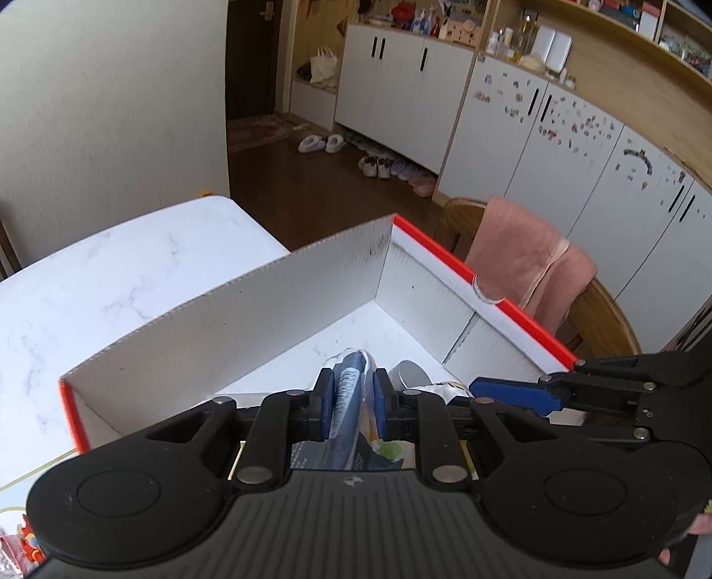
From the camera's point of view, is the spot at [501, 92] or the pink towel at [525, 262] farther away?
spot at [501, 92]

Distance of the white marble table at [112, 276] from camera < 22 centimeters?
no

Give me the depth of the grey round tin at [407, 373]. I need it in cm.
26.6

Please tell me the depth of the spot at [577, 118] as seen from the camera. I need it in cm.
109.2

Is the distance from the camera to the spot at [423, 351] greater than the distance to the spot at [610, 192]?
no

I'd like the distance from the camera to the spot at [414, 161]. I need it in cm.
211.3

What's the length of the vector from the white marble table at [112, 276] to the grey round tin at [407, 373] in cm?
34.3

